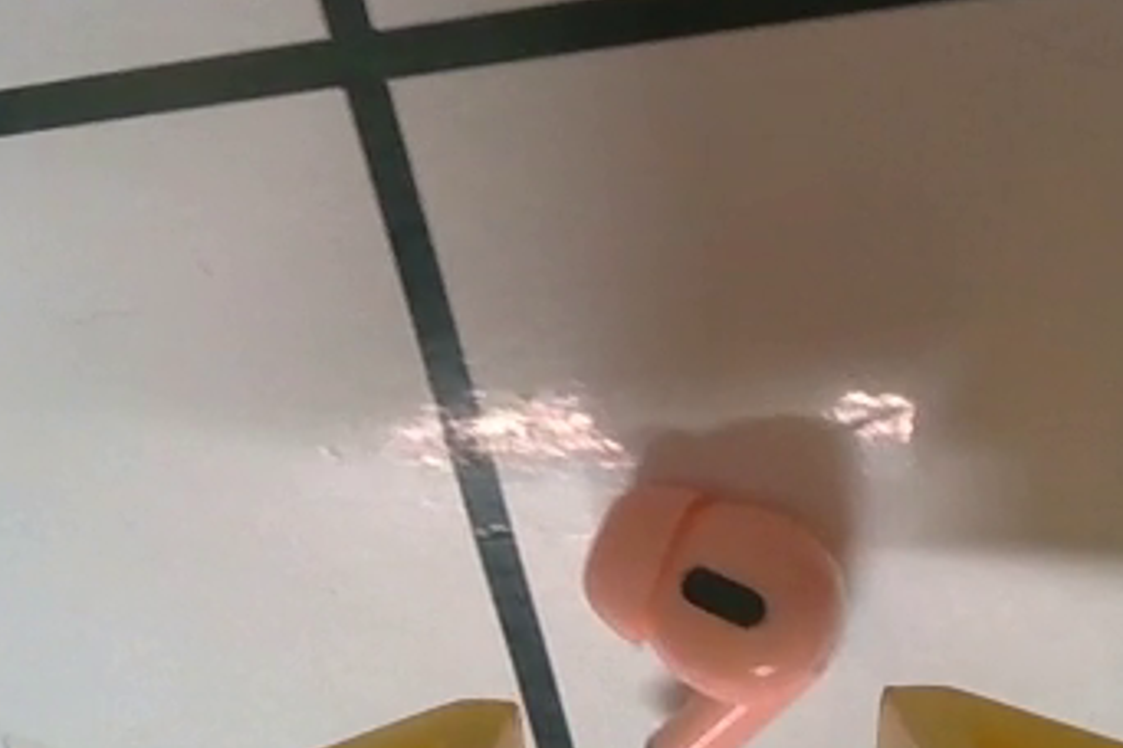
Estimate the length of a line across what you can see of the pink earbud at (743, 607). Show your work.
Physical span ≈ 1.6 cm
Edges: (650, 642), (837, 572)
Apparent span = sqrt((837 - 650)^2 + (642 - 572)^2) = 200 px
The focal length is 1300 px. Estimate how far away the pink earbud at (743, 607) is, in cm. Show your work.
Depth = focal length * physical span / apparent span = 1300 * 1.6 / 200 = 10.4 cm
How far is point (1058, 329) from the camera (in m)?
0.098
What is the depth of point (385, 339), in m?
0.112
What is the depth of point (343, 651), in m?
0.128
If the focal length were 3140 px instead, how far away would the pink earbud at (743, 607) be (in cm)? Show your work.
Depth = focal length * physical span / apparent span = 3140 * 1.6 / 200 = 25.1 cm
